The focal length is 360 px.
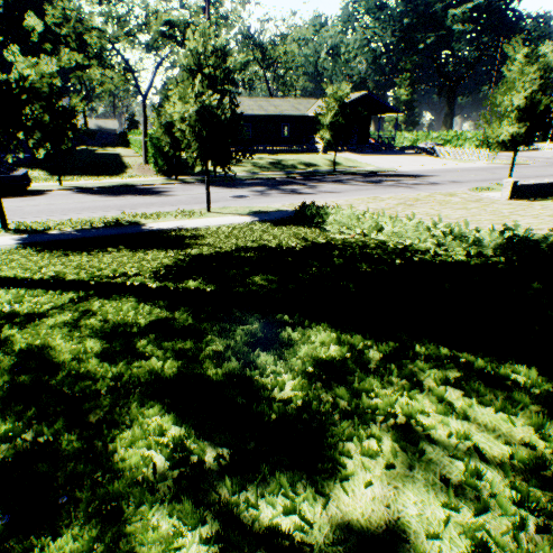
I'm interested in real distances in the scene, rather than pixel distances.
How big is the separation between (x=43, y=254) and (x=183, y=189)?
509 inches

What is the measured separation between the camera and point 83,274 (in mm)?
6584

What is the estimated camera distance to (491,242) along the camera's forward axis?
672 centimetres

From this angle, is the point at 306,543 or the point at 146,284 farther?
the point at 146,284

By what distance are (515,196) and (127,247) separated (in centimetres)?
1717

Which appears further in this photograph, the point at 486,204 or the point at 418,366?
the point at 486,204

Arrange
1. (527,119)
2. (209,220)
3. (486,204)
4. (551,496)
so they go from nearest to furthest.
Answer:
(551,496) → (209,220) → (486,204) → (527,119)

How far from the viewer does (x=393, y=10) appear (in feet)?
246

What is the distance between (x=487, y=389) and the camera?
2850 mm

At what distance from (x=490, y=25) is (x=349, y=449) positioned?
9494 cm

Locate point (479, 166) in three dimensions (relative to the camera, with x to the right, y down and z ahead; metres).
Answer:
(18.17, -10.01, 33.26)

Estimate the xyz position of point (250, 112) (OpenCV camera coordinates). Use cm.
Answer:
(-308, -1891, 4036)

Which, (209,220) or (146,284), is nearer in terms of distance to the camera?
(146,284)

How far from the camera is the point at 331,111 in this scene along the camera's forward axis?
25580 millimetres

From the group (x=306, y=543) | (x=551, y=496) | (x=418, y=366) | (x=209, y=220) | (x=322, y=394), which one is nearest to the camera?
(x=306, y=543)

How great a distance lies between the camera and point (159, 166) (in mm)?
25666

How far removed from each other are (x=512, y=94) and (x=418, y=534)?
22393 mm

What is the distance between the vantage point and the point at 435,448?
231cm

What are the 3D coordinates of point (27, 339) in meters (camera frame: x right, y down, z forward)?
(-2.58, 0.64, 3.57)

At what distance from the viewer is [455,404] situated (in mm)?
2691

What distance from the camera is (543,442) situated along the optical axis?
2363mm

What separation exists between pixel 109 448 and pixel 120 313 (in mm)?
2295

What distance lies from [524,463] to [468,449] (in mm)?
278
